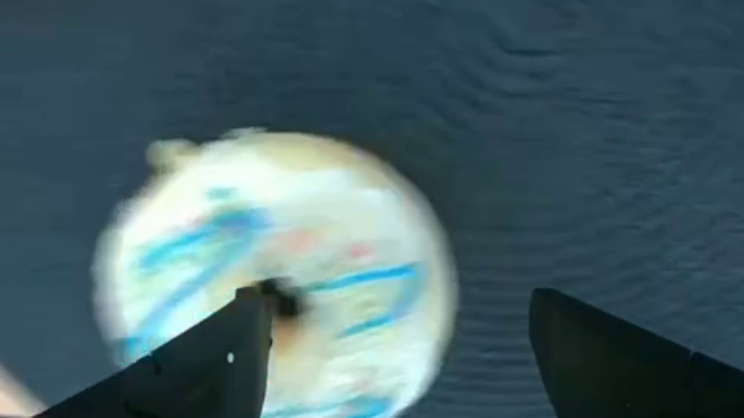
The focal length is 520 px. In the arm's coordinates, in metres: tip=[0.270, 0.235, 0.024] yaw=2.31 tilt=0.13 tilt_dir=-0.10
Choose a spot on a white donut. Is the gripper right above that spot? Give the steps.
White donut: pixel (265, 206)
Going straight down, the gripper lands at: (400, 294)
Error right in the image: about -0.029 m
Error up in the image: about 0.020 m
Image right, in the arm's axes = (cos(yaw), sin(yaw)) = (cos(2.31), sin(2.31)) = (-0.674, 0.739)
Image up, in the arm's axes = (-sin(yaw), cos(yaw)) = (-0.739, -0.674)
Move = error right * image right + error up * image up = -0.029 * (-0.674, 0.739) + 0.020 * (-0.739, -0.674) = (0.005, -0.035) m
Target = tip + move = (0.270, 0.235) + (0.005, -0.035) = (0.275, 0.200) m
Length of the move = sqrt(0.005^2 + (-0.035)^2) = 0.035 m
Lined up (within 0.02 m)? 0.035 >= 0.02, so no
